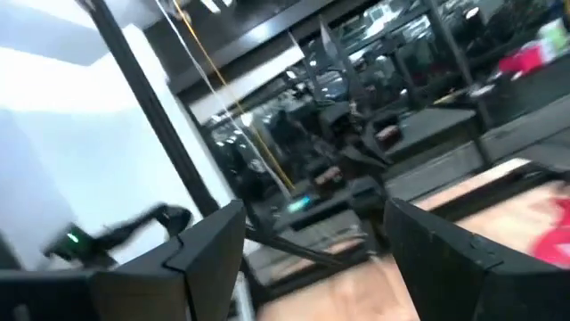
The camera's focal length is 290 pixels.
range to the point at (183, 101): 3.71 metres
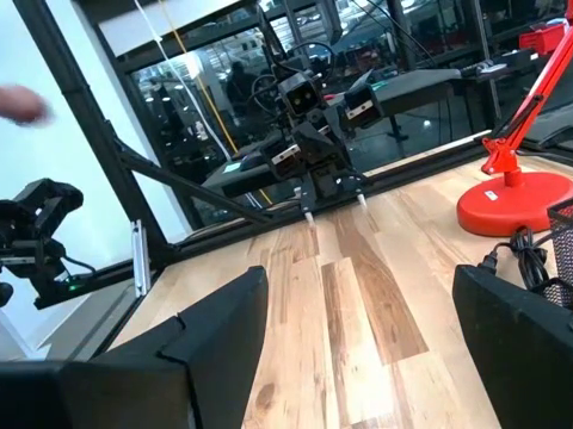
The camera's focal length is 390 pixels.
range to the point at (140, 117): 3.72 metres
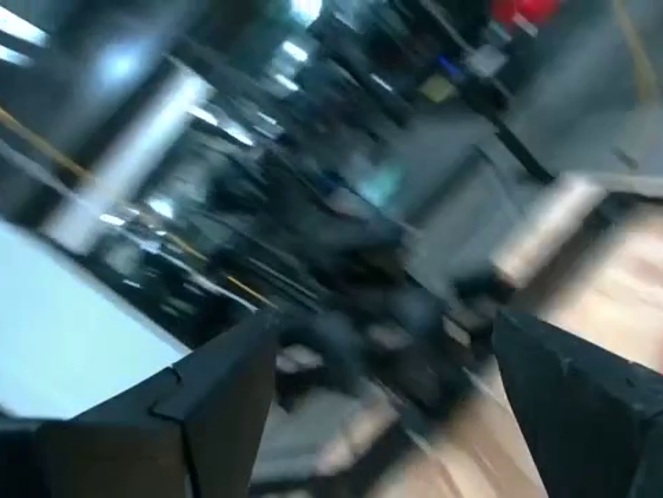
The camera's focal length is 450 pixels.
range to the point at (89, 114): 3.19 metres
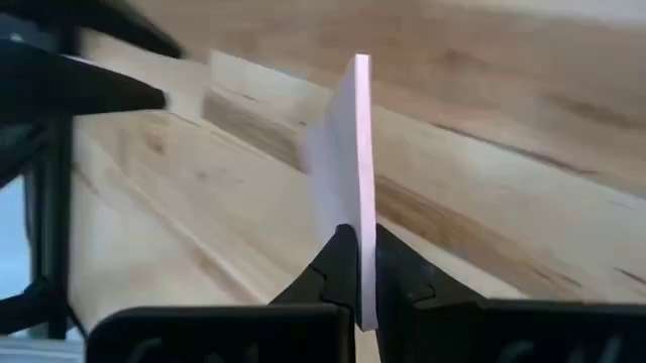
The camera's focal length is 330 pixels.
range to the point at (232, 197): 0.20 metres
